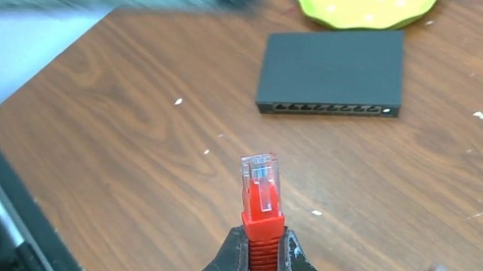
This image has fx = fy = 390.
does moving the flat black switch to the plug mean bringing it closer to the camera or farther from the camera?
closer
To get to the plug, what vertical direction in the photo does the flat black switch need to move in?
down
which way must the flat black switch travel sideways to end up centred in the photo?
left
